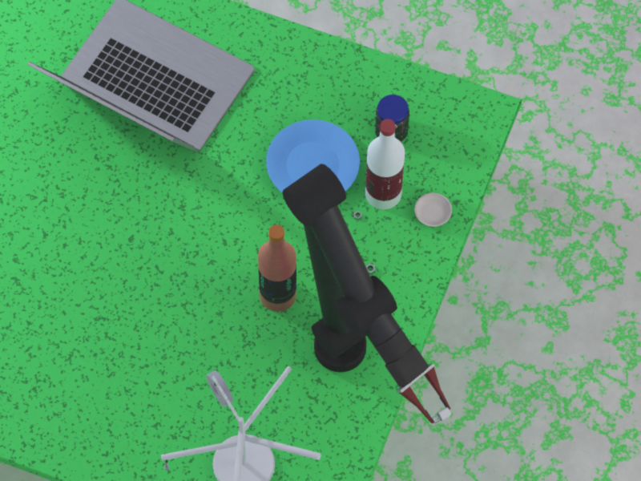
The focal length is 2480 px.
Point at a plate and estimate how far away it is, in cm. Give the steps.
Position in the image: (310, 151)
Edge pixels: (267, 156), (358, 155)
Span in the image = √((358 − 267)² + (156 − 155)²) = 91 px
Real span ≈ 19.2 cm
Depth = focal length × real span / span in the image = 2480 × 19.2 / 91 = 523.3 cm
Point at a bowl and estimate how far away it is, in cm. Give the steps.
Position in the image: (433, 209)
Edge pixels: (415, 209), (451, 209)
Span in the image = 451 − 415 = 36 px
Real span ≈ 7.5 cm
Depth = focal length × real span / span in the image = 2480 × 7.5 / 36 = 516.7 cm
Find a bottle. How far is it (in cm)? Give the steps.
Position in the image: (277, 272)
Edge pixels: (258, 268), (296, 268)
Span in the image = 296 − 258 = 38 px
Real span ≈ 7.5 cm
Depth = focal length × real span / span in the image = 2480 × 7.5 / 38 = 489.5 cm
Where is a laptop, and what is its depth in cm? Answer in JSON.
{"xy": [156, 74], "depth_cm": 529.6}
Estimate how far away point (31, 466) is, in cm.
492.9
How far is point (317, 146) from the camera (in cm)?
523.5
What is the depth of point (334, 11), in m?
6.191
